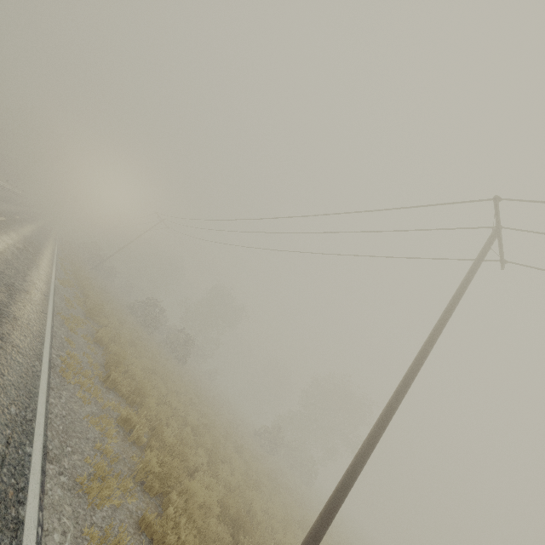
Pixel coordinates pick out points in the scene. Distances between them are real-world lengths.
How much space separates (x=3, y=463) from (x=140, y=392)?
6370 mm

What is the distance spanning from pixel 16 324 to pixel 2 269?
142 inches

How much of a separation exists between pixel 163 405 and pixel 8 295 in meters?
6.84

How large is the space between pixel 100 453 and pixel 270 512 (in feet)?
27.8

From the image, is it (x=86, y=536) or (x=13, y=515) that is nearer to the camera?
(x=13, y=515)

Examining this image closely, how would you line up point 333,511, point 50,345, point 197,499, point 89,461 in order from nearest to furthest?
point 89,461 → point 333,511 → point 197,499 → point 50,345

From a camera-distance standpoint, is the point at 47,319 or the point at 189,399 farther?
the point at 189,399

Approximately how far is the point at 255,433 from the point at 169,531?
85.2ft

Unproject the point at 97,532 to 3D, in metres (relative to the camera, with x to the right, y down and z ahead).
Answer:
(-2.49, 3.71, 3.88)

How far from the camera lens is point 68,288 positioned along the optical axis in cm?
1645

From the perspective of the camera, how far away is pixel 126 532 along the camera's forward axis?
13.0ft

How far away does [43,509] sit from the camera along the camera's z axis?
11.3ft

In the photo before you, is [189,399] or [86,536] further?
[189,399]

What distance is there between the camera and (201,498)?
6113 mm

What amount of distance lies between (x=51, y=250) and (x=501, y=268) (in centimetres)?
2915

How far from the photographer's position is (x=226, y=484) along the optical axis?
31.4ft

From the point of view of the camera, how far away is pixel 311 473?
32031 mm

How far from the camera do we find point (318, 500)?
2739 cm

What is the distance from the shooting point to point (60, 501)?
12.4ft

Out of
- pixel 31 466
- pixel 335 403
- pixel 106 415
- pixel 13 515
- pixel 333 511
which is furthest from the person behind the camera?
pixel 335 403
